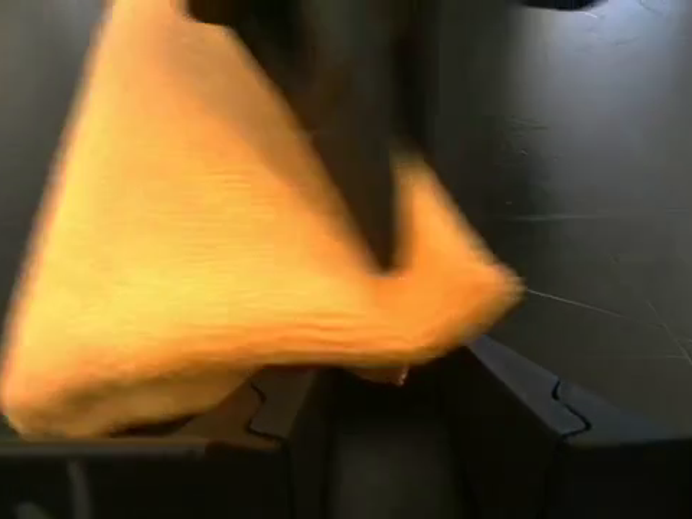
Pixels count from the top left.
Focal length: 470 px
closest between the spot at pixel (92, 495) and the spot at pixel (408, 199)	the spot at pixel (92, 495)
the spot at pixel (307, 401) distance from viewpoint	0.072 m
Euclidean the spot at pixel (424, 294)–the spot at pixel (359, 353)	0.017 m
